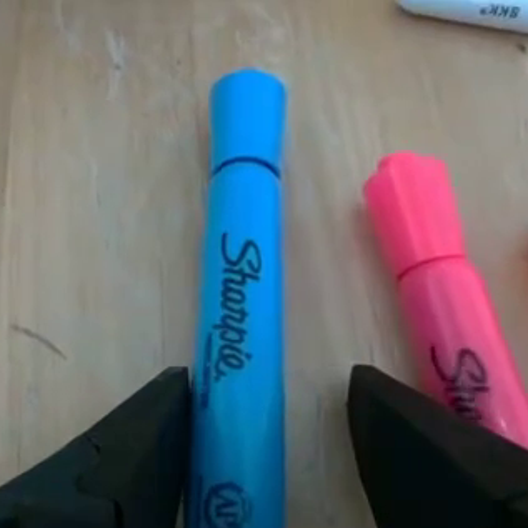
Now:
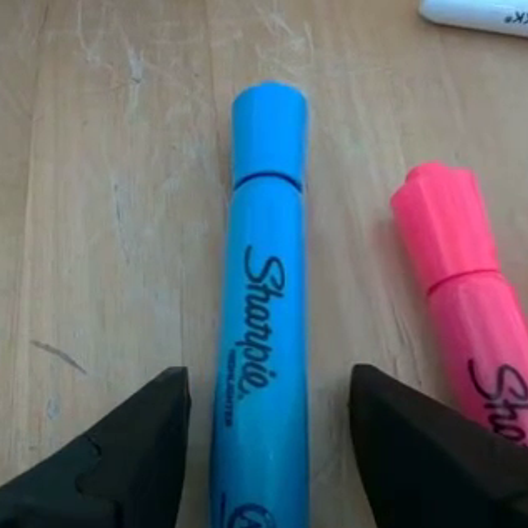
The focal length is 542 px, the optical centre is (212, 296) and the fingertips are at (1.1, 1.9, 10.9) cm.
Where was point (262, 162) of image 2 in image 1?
[241, 148]
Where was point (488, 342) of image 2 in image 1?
[455, 327]
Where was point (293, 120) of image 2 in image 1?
[272, 107]
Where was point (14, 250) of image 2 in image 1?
out of view
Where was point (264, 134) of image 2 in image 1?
[242, 120]
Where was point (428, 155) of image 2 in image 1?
[403, 144]
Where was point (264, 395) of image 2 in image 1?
[240, 376]
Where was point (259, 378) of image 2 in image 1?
[235, 360]
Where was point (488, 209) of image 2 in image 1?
[458, 197]
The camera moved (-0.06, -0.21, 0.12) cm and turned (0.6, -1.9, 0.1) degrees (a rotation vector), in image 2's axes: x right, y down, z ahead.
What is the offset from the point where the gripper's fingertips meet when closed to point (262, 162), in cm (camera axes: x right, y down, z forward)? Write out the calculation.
In image 1: (241, 148)
Lens distortion: small
Corrected for the turn = (241, 148) rotated by (-0.6, 1.9, -0.1) degrees = (259, 154)
Shift in y = 154 − 162 = -8 px, too small to triangulate
Estimated depth ≈ 12.2 cm
Right of the camera = (x − centre x) × depth ÷ focal length = (262 − 212) × 12.2 ÷ 542 = 1.1 cm
Down from the camera = (y − centre y) × depth ÷ focal length = (162 − 296) × 12.2 ÷ 542 = -3.0 cm
From the fingertips = (right, down, depth) − fingertips = (1.1, -3.0, 12.2) − (1.1, 1.9, 10.9) = (0.0, -4.9, 1.3) cm
Would closing now pinch that exact spot? no
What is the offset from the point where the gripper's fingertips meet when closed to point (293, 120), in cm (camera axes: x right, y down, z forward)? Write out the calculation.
In image 1: (272, 107)
Lens distortion: small
Corrected for the turn = (272, 107) rotated by (-0.6, 1.9, -0.1) degrees = (290, 112)
Shift in y = 112 − 120 = -8 px, too small to triangulate
Estimated depth ≈ 12.8 cm
Right of the camera = (x − centre x) × depth ÷ focal length = (293 − 212) × 12.8 ÷ 542 = 1.9 cm
Down from the camera = (y − centre y) × depth ÷ focal length = (120 − 296) × 12.8 ÷ 542 = -4.2 cm
From the fingertips = (right, down, depth) − fingertips = (1.9, -4.2, 12.8) − (1.1, 1.9, 10.9) = (0.8, -6.1, 1.9) cm
Would closing now pinch that exact spot? no
